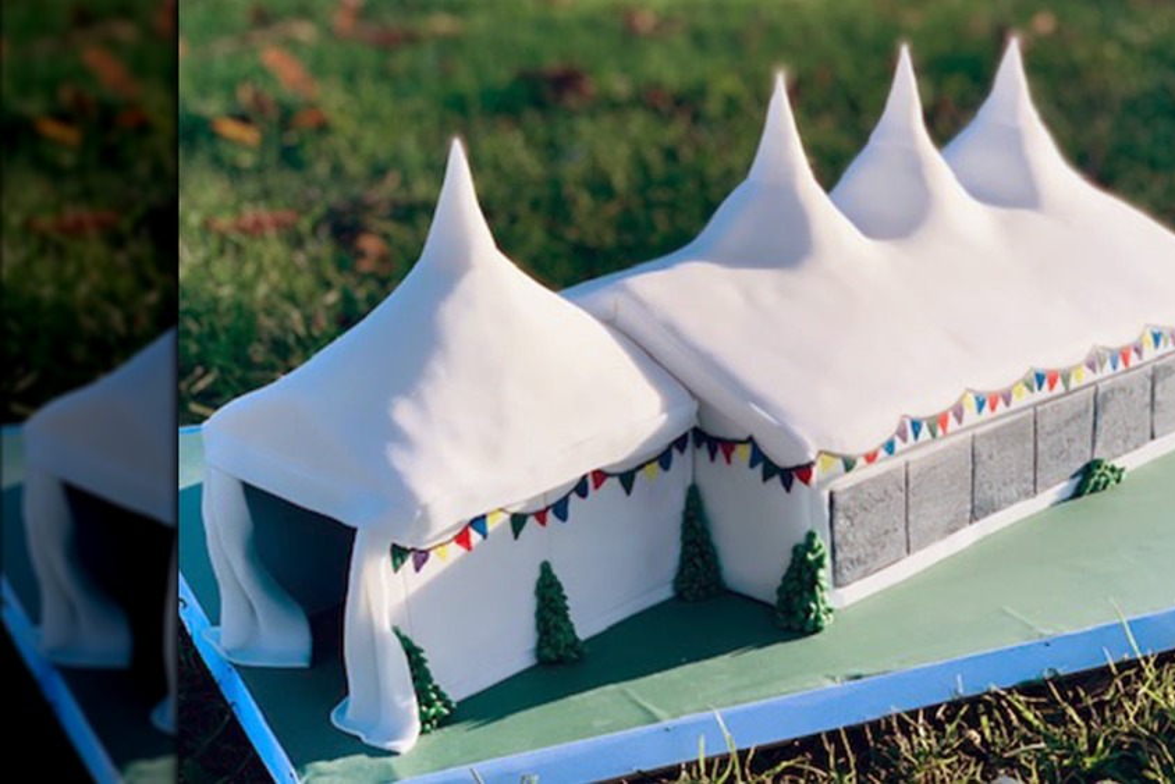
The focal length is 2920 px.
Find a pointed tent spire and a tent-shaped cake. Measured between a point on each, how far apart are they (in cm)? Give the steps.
Pointed tent spire: pixel (457, 219), depth ≈ 121.2 cm
Tent-shaped cake: pixel (915, 343), depth ≈ 129.7 cm
Difference in the image plane ≈ 20.3 cm
Depth difference = 129.7 − 121.2 = 8.5 cm
Total distance = √(difference in the image plane² + depth difference²) = √(20.3² + 8.5²) = 22.0 cm
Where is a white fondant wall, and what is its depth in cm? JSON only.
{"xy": [508, 568], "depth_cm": 122.0}
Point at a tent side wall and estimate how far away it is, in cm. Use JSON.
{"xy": [945, 478], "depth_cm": 130.4}
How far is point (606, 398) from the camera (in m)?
1.232
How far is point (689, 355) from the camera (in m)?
1.250
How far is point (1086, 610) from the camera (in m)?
1.307
